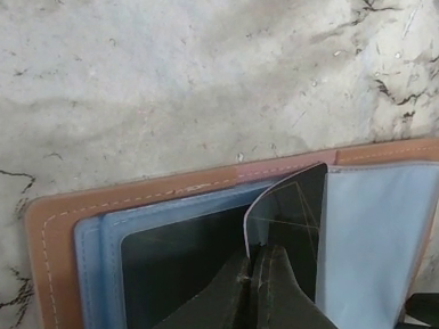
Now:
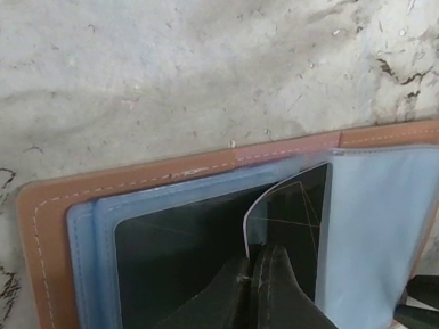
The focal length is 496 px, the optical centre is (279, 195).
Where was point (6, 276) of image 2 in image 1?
[20, 281]
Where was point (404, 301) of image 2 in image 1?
[402, 319]
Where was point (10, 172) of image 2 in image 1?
[30, 177]
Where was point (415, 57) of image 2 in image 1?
[410, 79]
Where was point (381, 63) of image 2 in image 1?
[378, 83]
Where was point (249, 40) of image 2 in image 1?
[256, 58]
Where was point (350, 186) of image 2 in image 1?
[350, 201]
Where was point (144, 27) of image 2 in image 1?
[160, 43]
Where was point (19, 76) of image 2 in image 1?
[44, 85]
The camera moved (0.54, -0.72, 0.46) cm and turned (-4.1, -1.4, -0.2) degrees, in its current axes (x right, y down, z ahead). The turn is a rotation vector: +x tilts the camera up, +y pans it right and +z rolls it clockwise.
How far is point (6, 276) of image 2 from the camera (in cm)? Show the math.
In image 1: (20, 281)
Lens distortion: small
With the camera's turn undone = (20, 281) rotated by (4.1, 1.4, 0.2) degrees = (37, 243)
Parallax in y = 243 - 276 = -33 px
Pixels from centre = 243 - 195 = 48 px
Depth = (focal length * move down - pixels from centre * move ahead) / parallax = (496 * (-0.72) - 48 * 0.46) / (-33) = (-357.12 - 22.08) / (-33) = -379.2 / (-33) = 11.5 cm
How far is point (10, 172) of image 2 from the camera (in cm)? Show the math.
In image 1: (30, 177)
Lens distortion: small
With the camera's turn undone = (30, 177) rotated by (4.1, 1.4, 0.2) degrees = (44, 141)
Parallax in x = 44 - 10 = 34 px
Pixels from centre = 44 - 279 = -235 px
Depth = (focal length * move right - pixels from centre * move ahead) / parallax = (496 * 0.54 - (-235) * 0.46) / 34 = (267.84 - (-108.1)) / 34 = 375.94 / 34 = 11.1 cm
